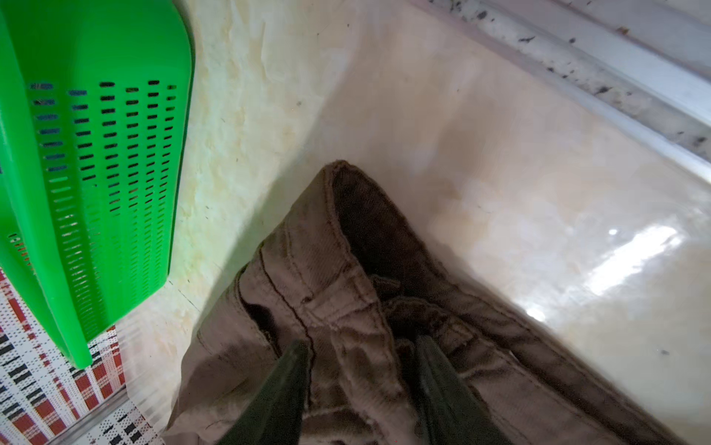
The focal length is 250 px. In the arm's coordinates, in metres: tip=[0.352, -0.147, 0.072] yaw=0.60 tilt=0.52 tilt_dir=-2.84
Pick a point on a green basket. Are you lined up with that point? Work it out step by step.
Green basket: at (97, 59)
Where the gripper would land: (404, 290)
Error right in the picture: about -0.144 m
Error up in the picture: about 0.108 m
Picture right, in the arm's axes = (cos(yaw), sin(yaw)) = (cos(0.60), sin(0.60)) = (0.825, 0.565)
Picture up, in the arm's axes = (-sin(yaw), cos(yaw)) = (-0.565, 0.825)
Move = error right * picture right + error up * picture up = -0.144 * (0.825, 0.565) + 0.108 * (-0.565, 0.825) = (-0.180, 0.008) m
New position = tip + move = (0.352, -0.147) + (-0.180, 0.008) = (0.172, -0.139) m
Distance to move = sqrt((-0.180)^2 + 0.008^2) = 0.180 m
Lined up (within 0.02 m)? 0.180 >= 0.02, so no
